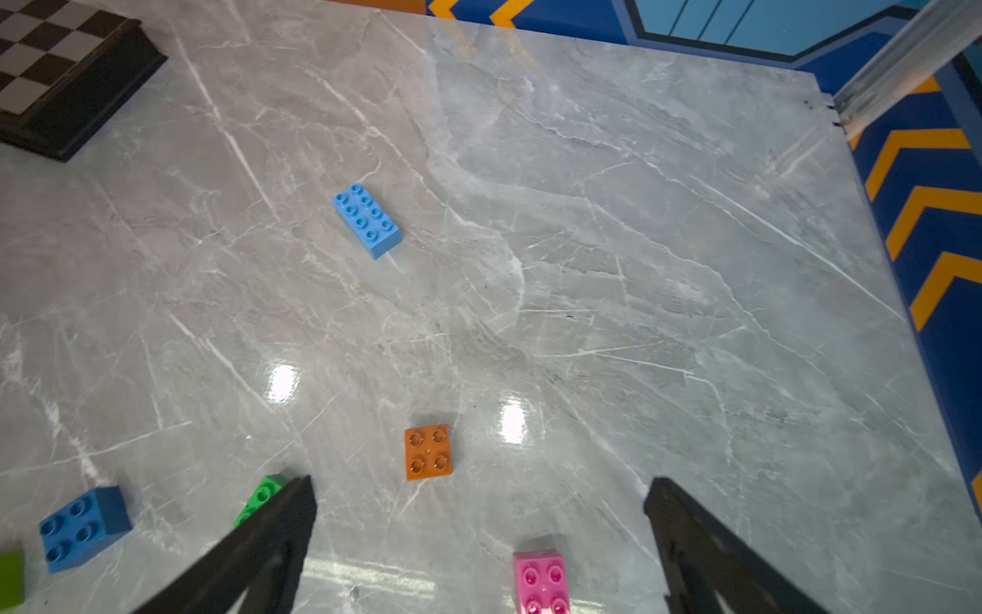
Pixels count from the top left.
(1) Scanning the image column by column from right to left, which do you reach first, the pink brick at x=540, y=568 or the light-blue lego brick at x=376, y=231?
Solution: the pink brick
(2) To help a person at the camera spot the light-blue lego brick at x=376, y=231, should I tell them it's left or right of the pink brick at x=540, y=568?
Solution: left
(3) Which side of the photo, bottom or top, should a crop start from so that the light-blue lego brick at x=376, y=231 disappears before the pink brick at x=540, y=568?
Solution: top
